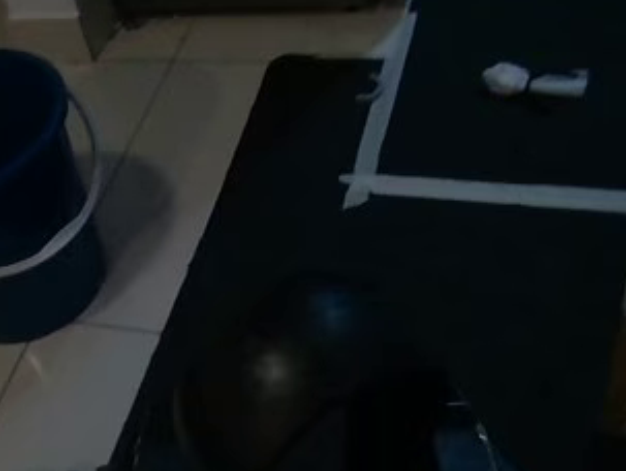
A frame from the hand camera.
distance camera to point (451, 178): 0.99 m
point (215, 118) distance from viewpoint: 1.13 m
relative depth point (240, 112) wrt point (46, 91): 0.28 m
farther of point (147, 23) and point (455, 453): point (147, 23)
distance between point (147, 23) and point (455, 453): 1.32 m
point (135, 279) depth value: 0.95 m
d(point (240, 112), point (451, 178)): 0.31 m
